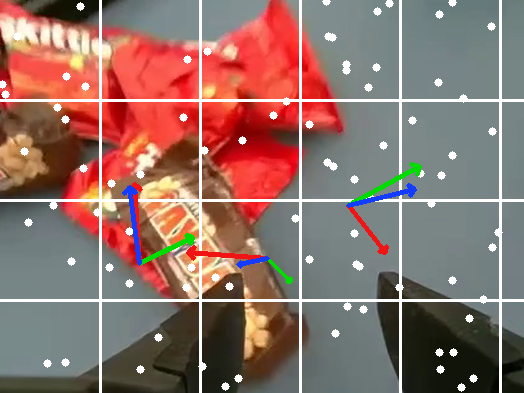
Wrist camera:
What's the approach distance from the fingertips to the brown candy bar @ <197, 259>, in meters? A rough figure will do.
0.03

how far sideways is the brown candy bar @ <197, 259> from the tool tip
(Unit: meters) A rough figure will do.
0.04 left

